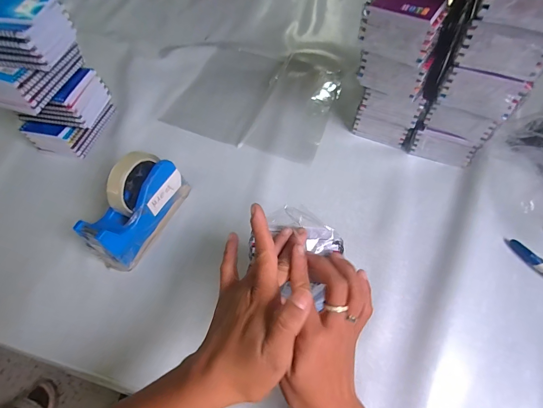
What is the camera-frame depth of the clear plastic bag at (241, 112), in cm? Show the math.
Opposite edges: (167, 109), (317, 147)
Actual size parallel to the image plane ~ 31.8 cm
Size in pixels = sqrt((317 - 167)**2 + (147 - 109)**2) = 155 px
Focal length ~ 310 px
Distance from the camera = focal length * actual size / size in pixels = 310 * 31.8 / 155 = 63.6 cm
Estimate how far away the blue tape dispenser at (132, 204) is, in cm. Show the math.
Opposite edges: (167, 159), (96, 255)
Actual size parallel to the image plane ~ 17.0 cm
Size in pixels = sqrt((167 - 96)**2 + (255 - 159)**2) = 119 px
Distance from the camera = focal length * actual size / size in pixels = 310 * 17.0 / 119 = 44.3 cm
